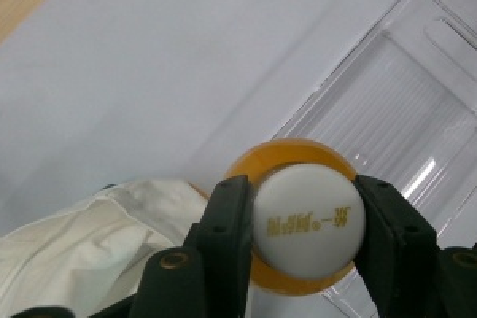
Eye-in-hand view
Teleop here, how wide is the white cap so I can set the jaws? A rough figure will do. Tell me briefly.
The width of the white cap is 1 in.
